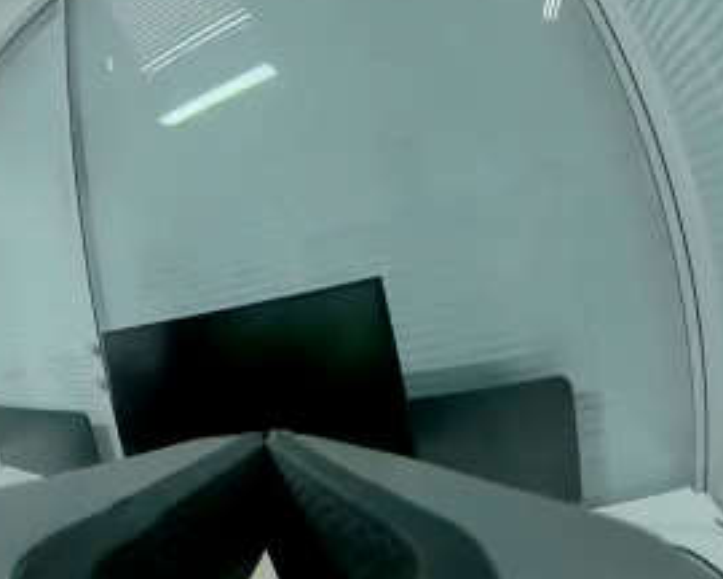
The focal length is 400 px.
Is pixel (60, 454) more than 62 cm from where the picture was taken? yes
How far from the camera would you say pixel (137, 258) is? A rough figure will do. 0.89 m
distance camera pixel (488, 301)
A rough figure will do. 0.70 m
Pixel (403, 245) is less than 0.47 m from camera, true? no
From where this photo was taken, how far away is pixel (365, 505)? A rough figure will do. 0.08 m
